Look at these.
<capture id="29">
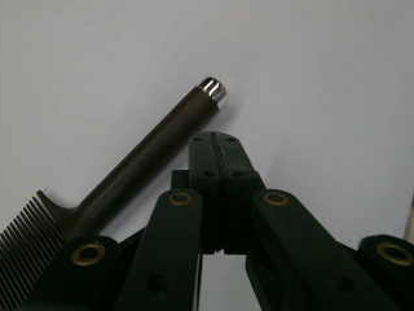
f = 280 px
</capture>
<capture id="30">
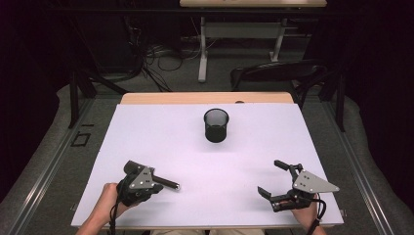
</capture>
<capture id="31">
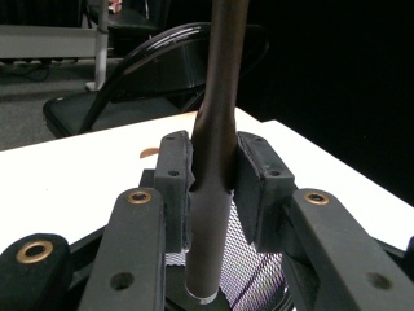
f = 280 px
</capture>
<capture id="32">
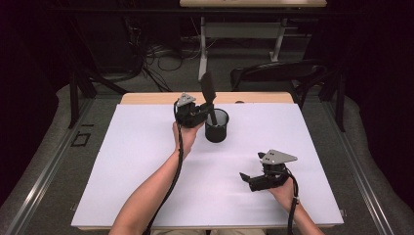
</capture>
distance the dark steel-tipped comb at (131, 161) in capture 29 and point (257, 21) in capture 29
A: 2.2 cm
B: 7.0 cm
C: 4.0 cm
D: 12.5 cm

D: 12.5 cm

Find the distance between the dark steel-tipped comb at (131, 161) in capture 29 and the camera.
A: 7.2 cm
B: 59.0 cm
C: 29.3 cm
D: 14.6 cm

D: 14.6 cm

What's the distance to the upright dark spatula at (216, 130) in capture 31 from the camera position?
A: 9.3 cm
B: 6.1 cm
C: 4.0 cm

A: 9.3 cm

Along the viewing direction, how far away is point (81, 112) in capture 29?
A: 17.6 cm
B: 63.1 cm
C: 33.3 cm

A: 17.6 cm

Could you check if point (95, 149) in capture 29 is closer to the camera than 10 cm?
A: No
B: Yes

A: No

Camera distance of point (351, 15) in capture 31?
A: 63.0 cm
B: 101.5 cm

B: 101.5 cm

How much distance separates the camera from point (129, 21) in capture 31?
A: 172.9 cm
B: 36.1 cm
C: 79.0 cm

A: 172.9 cm

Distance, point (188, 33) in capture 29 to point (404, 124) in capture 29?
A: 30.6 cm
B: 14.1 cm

B: 14.1 cm

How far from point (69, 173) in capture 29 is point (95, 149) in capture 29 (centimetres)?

2.0 cm.

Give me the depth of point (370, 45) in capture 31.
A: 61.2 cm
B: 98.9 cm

B: 98.9 cm

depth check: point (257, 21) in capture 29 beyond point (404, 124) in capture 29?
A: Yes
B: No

A: Yes

